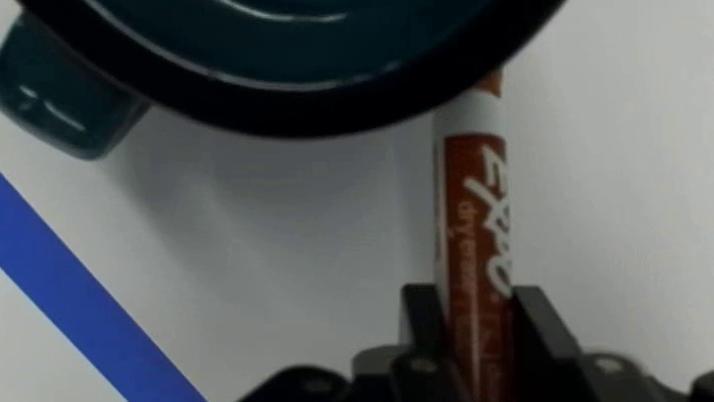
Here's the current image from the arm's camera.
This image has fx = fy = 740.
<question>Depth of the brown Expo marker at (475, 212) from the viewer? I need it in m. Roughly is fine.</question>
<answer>0.16 m</answer>
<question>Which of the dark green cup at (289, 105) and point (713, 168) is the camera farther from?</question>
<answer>point (713, 168)</answer>
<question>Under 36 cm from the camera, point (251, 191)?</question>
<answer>yes</answer>
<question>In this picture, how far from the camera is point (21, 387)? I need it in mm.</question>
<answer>257 mm</answer>
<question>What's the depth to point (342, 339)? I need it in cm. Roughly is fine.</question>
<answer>25 cm</answer>
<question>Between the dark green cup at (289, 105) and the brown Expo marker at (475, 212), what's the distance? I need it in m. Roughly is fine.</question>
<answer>0.06 m</answer>
